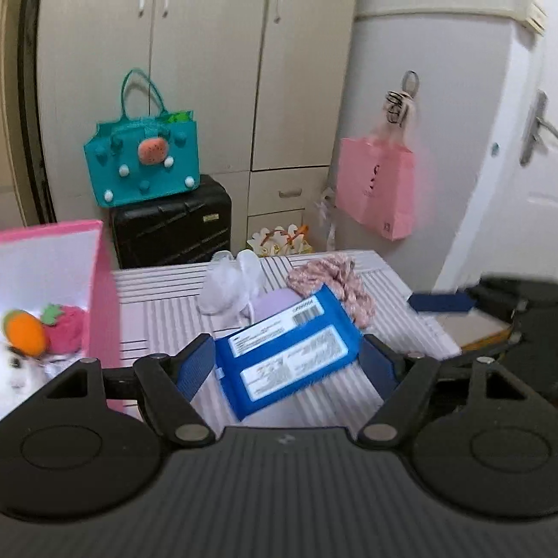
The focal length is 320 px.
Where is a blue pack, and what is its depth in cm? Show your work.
Pixel: (279, 355)
Endpoints: (221, 384), (349, 317)
Apparent span = sqrt((349 - 221)^2 + (384 - 317)^2) = 144 px
Actual span: about 12.8 cm
Distance from the camera = focal length * actual span / apparent span = 320 * 12.8 / 144 = 28.4 cm
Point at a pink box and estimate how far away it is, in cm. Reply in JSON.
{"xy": [60, 264], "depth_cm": 27.0}
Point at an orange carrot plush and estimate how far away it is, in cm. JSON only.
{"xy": [22, 328], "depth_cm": 20.9}
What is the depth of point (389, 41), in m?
0.822
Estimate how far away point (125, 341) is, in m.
0.292
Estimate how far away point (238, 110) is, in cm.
94.9
